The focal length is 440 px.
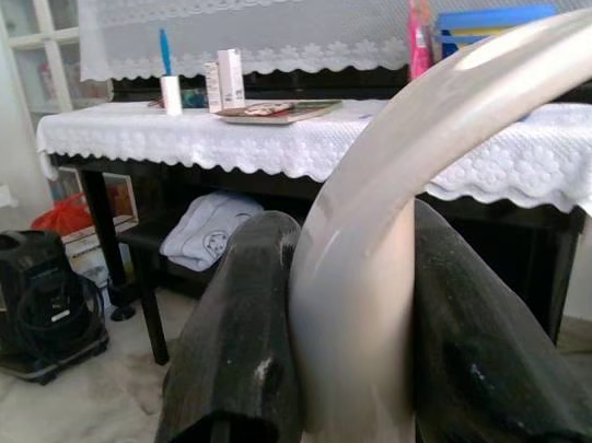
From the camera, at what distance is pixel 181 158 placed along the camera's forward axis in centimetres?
101.4

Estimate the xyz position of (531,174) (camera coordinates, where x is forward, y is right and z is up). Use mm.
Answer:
(687, 363, 73)

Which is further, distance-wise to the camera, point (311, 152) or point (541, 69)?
point (311, 152)

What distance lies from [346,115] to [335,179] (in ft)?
2.741

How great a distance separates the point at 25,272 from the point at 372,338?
1.337 m

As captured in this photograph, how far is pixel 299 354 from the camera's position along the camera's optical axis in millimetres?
69

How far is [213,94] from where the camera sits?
1.066 metres

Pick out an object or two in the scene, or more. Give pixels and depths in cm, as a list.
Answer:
- dustpan handle (376, 291): 6.3 cm

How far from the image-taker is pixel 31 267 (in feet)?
3.903

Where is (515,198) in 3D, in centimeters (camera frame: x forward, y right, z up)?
(70.1, 34.6, 3.6)

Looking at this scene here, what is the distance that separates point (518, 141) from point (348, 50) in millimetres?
546

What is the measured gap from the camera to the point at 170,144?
1033mm

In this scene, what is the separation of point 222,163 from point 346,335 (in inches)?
36.35

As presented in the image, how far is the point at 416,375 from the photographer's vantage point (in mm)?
69

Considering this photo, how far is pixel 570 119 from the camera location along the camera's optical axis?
27.80 inches

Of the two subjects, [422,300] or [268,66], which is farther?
[268,66]

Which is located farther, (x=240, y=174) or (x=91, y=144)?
(x=91, y=144)

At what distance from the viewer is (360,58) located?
107.8 cm
